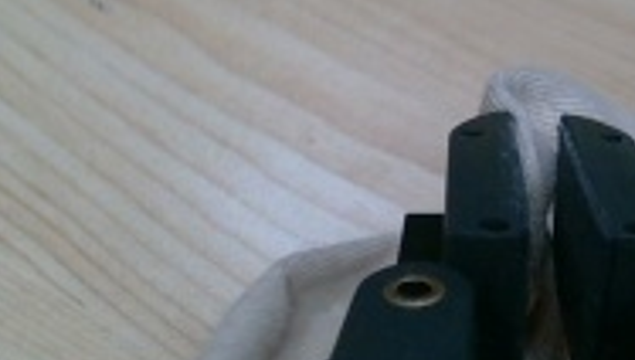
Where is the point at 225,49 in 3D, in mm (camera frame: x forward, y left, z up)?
(202, 23, 35)

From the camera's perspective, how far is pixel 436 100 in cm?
18.8

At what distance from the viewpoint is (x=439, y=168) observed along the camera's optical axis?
0.573ft

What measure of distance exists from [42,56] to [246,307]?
0.09 m

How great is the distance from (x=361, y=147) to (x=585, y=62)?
69 millimetres

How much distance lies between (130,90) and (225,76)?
2.3cm

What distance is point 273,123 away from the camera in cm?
18.6

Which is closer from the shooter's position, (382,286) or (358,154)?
(382,286)

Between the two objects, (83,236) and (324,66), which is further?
(324,66)

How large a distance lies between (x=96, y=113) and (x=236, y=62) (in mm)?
35

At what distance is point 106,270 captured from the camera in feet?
0.54

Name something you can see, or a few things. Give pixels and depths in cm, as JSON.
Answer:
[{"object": "smaller sock", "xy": [310, 290], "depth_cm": 15.7}]

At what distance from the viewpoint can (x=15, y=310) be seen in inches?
6.35

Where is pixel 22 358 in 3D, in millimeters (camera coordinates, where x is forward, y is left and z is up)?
(155, 54, -33)

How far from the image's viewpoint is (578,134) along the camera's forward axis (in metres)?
0.09

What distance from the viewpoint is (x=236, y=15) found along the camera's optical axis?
0.21 metres

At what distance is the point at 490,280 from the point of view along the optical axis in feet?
0.24

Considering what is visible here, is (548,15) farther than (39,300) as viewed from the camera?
Yes
